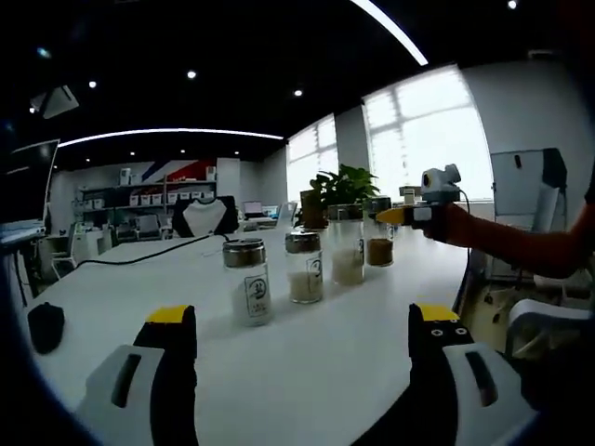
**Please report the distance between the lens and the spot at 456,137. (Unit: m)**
1.594 m

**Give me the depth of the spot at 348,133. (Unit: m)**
2.940 m

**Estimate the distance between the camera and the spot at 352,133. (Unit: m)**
2.855 m

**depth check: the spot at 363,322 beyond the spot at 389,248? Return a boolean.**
false

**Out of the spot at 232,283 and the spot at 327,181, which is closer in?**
the spot at 232,283

